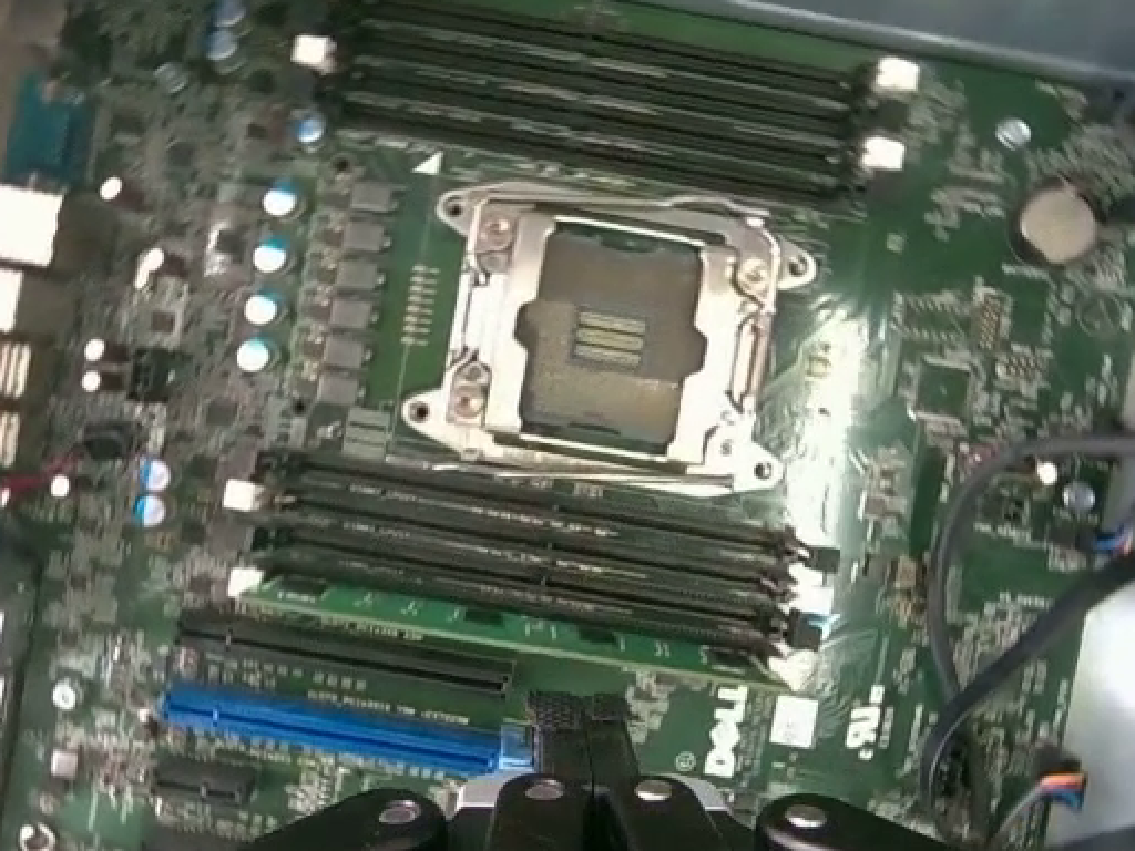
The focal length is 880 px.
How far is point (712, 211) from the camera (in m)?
0.239
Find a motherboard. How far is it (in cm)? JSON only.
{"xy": [542, 340], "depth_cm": 23.8}
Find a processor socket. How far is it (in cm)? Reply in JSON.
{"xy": [610, 333], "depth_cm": 23.9}
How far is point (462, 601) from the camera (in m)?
0.236
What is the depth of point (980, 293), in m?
0.242
